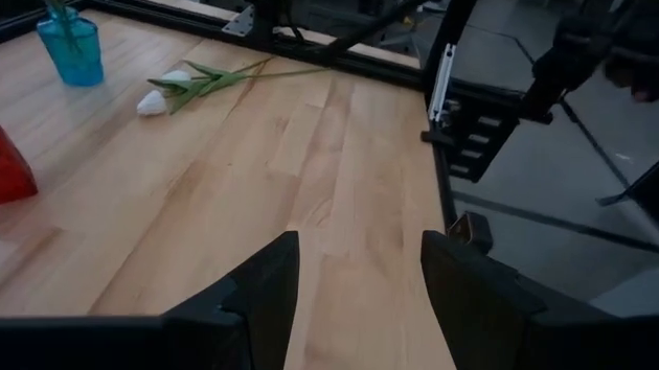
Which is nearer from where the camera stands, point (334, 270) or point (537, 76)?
point (334, 270)

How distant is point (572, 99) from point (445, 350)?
12.383 ft

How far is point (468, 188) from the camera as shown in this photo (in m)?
1.911

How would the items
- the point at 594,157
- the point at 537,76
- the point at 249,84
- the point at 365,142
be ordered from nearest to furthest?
the point at 365,142 < the point at 249,84 < the point at 537,76 < the point at 594,157

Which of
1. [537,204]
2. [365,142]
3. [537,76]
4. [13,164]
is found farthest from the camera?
[537,204]

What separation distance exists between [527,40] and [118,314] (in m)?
5.017

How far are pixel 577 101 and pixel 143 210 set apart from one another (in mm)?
3909

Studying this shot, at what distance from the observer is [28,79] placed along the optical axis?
1.648 ft

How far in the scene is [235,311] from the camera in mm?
58

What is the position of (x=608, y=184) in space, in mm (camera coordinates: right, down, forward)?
(1888, -3, 2256)

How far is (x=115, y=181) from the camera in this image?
0.397m

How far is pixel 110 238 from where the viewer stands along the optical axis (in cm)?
34.3

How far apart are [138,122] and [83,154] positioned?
0.087 metres

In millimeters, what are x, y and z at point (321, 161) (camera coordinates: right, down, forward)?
(-11, -34, 495)

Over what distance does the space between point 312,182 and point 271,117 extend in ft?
0.517

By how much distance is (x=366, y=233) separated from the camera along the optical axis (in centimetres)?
41.4

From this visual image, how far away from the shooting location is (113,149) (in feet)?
1.418

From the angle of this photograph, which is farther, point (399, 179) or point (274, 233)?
point (399, 179)

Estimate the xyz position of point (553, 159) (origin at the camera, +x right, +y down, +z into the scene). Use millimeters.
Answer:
(1571, -179, 2344)

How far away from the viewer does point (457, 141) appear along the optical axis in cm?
78.4

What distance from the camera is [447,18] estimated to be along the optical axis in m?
0.639

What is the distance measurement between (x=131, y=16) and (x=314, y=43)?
389 millimetres

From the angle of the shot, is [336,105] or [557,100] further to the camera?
[557,100]
